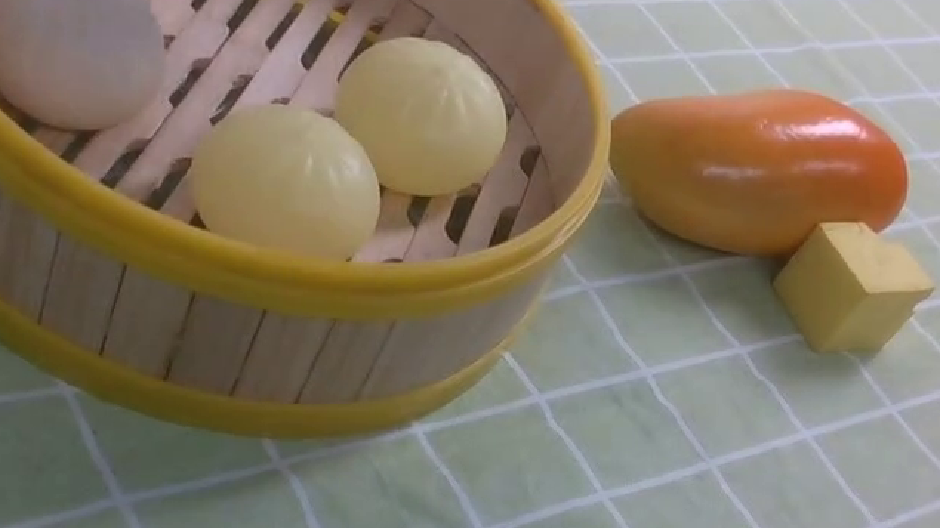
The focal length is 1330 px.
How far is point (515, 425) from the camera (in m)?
0.423
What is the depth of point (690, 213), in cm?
48.9
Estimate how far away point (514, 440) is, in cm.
41.8
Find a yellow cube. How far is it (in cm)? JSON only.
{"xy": [848, 283], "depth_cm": 48.6}
